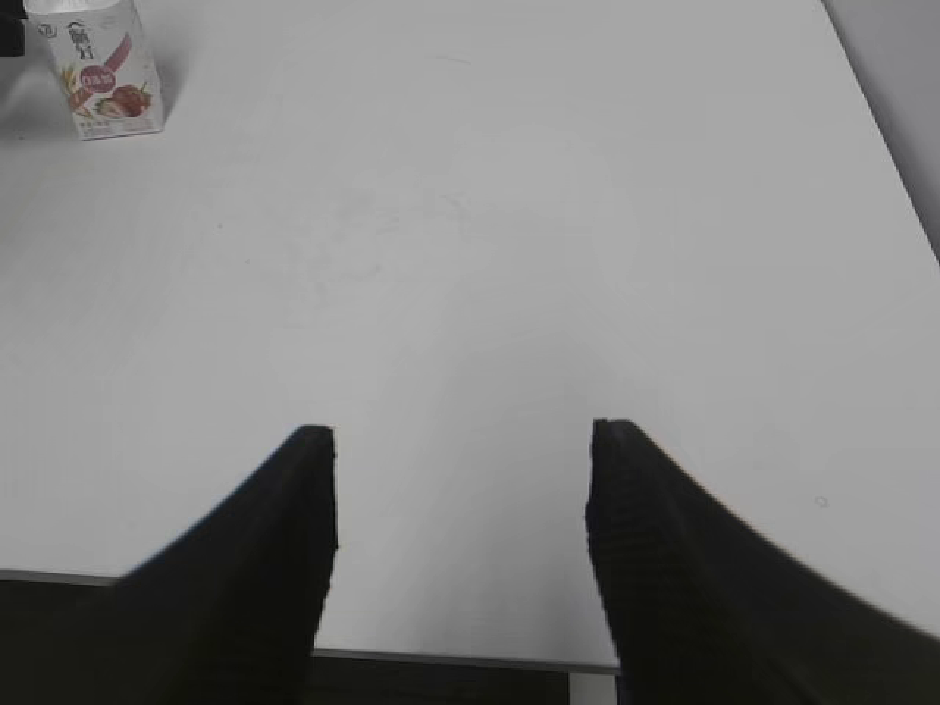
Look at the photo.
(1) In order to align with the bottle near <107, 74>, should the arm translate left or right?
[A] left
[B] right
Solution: A
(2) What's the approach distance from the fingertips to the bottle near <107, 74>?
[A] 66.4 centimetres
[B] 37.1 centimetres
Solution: B
